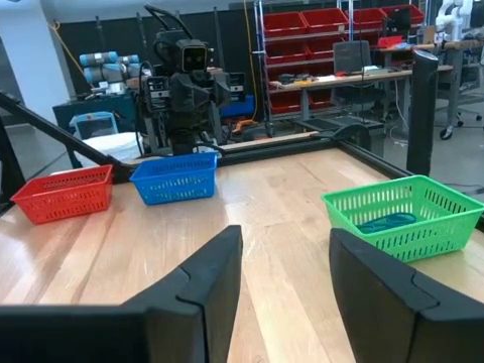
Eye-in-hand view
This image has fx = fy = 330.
the green basket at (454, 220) horizontal side vs hand:
Right.
